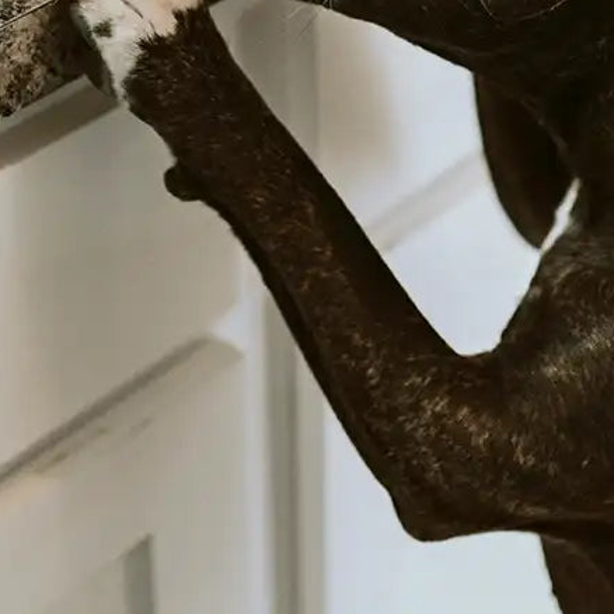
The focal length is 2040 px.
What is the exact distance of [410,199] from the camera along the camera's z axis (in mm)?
1409

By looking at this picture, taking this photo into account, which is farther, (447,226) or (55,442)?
(447,226)

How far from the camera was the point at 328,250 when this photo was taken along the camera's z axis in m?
1.16

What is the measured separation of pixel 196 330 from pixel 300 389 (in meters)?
0.14

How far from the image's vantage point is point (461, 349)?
4.98 ft

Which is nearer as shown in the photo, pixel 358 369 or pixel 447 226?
pixel 358 369

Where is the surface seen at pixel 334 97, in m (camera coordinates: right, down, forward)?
(0.02, -0.13, 1.30)

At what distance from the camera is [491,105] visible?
1370 millimetres

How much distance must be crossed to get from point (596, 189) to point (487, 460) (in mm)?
178

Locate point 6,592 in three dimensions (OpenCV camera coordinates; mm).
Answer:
(-173, 164, 1196)

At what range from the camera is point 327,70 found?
4.22 feet

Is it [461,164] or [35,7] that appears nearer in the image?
[35,7]

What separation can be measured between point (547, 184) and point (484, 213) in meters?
0.08

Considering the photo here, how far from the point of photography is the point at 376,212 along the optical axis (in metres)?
1.38

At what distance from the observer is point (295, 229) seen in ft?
3.78

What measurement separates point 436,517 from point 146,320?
8.2 inches

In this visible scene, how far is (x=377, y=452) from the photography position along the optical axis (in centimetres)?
118

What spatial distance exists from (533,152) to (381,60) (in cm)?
15

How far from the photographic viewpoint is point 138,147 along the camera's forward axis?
46.3 inches

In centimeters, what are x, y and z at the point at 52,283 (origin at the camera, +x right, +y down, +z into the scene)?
(-14, -1, 115)

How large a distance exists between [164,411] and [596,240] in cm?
28
